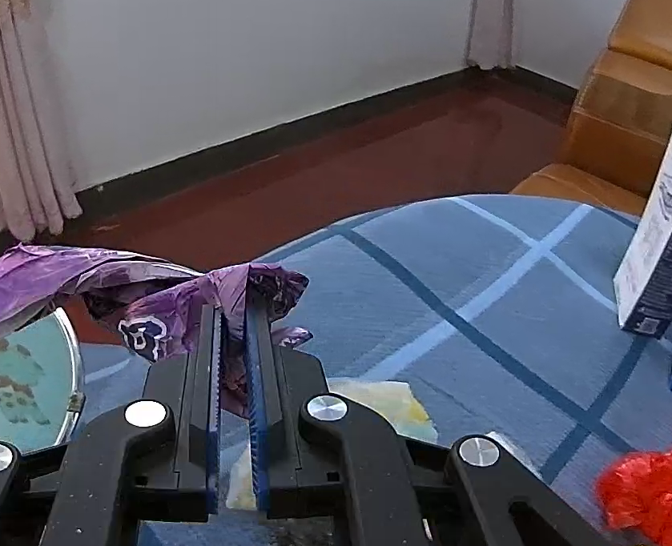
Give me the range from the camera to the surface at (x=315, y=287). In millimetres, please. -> The camera is 305 millimetres from the surface at (x=315, y=287).
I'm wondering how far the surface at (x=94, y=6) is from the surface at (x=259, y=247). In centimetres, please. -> roughly 76.7 centimetres
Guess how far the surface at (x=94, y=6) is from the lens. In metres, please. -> I'd say 0.964 metres.
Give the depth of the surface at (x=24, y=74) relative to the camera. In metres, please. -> Depth: 0.821 metres.
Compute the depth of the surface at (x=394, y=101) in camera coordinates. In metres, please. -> The camera is 2.027 metres from the surface at (x=394, y=101).
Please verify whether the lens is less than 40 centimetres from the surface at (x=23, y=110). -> No.
